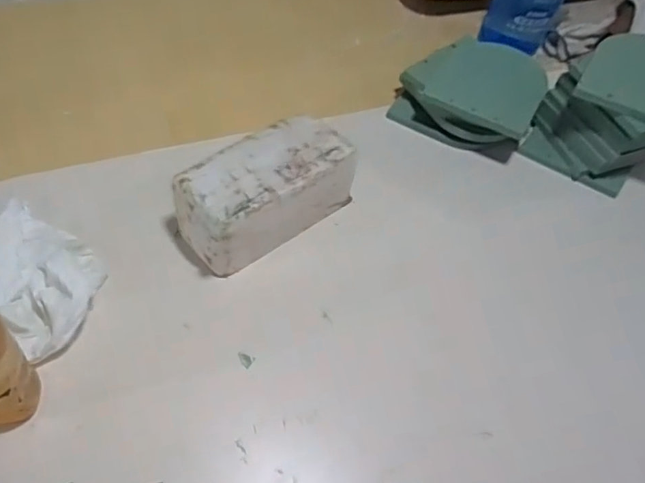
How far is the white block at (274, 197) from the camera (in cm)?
64.8
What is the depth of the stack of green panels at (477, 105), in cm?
77.3
